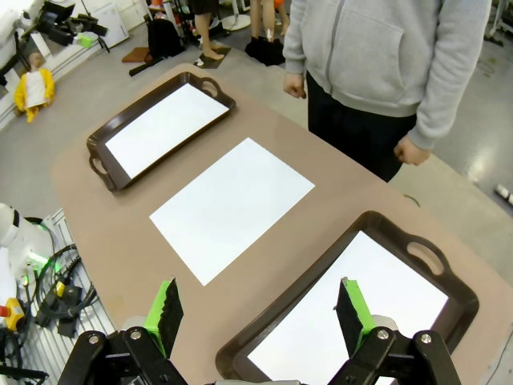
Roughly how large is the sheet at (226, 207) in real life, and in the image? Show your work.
True size ≈ 29.3 cm
Opposite edges: (176, 252), (280, 160)
Size in the image = sqrt((280 - 176)^2 + (252 - 160)^2) = 139 px
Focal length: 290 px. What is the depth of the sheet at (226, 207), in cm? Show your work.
Depth = focal length * true size / size in the image = 290 * 29.3 / 139 = 61.1 cm
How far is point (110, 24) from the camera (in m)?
3.035
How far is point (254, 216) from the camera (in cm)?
56.7
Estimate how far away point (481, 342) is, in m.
0.360
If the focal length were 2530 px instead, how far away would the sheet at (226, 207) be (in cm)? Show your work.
Depth = focal length * true size / size in the image = 2530 * 29.3 / 139 = 533.3 cm
